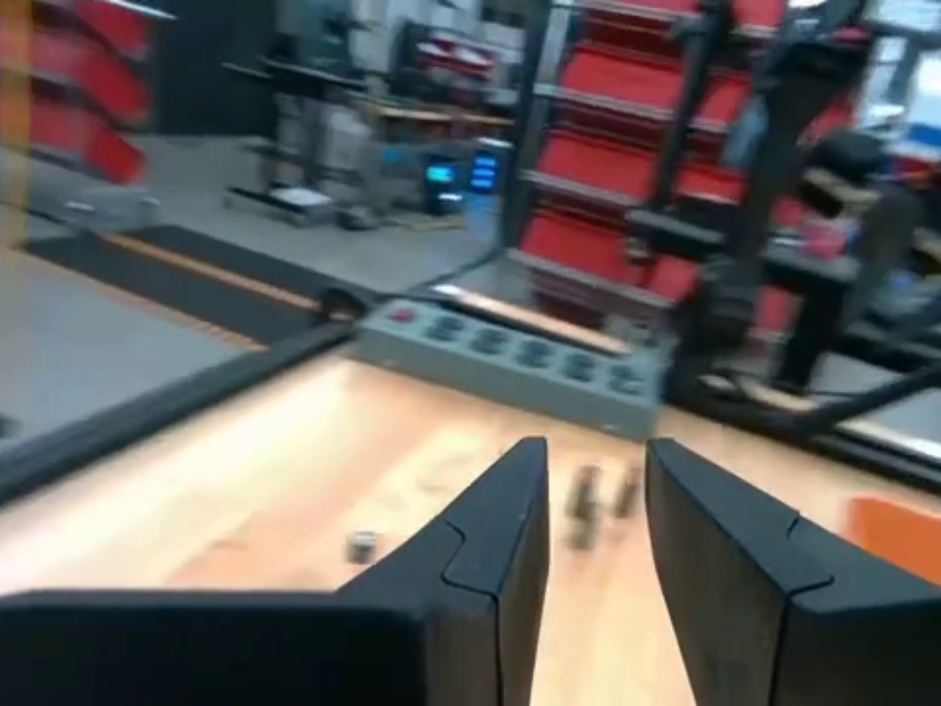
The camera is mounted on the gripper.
<question>How far are you from the batteries located at (x=587, y=503)? Measure from the fingertips.</question>
<answer>roughly 406 mm</answer>
